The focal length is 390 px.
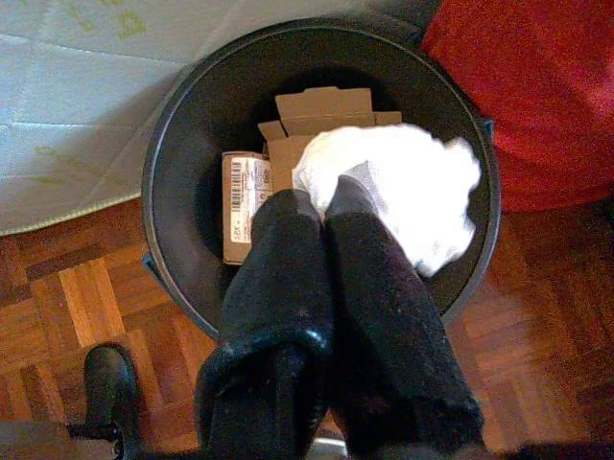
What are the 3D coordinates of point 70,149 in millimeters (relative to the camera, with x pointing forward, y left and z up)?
(395, 238, 78)

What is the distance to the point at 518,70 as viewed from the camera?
261 millimetres

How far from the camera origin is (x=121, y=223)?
2.055 feet

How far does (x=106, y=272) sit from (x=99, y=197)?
125 millimetres

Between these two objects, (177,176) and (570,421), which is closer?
(177,176)

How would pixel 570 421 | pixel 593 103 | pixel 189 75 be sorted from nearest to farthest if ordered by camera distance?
1. pixel 593 103
2. pixel 189 75
3. pixel 570 421

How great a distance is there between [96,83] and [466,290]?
0.332 m

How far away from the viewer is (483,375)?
0.580 meters

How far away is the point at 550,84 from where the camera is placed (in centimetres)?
25.2

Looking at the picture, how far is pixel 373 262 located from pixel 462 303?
266 mm

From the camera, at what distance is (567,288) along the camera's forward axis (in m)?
0.581

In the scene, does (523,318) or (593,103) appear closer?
(593,103)

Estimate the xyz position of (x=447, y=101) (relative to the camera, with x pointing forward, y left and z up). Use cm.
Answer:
(32.7, -12.1, 10.6)

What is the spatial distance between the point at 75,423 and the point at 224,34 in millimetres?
632

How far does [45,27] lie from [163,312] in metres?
0.466

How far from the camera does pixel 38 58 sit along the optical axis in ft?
0.851

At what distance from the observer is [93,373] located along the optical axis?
0.588 metres

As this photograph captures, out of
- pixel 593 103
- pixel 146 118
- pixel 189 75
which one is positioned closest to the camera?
pixel 593 103

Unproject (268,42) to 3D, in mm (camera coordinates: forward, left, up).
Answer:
(330, 31, 156)

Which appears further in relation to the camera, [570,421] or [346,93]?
[570,421]

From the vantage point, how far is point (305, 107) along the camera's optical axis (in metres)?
0.412

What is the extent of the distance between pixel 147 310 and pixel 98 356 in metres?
0.095

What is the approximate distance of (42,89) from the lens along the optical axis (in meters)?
0.290
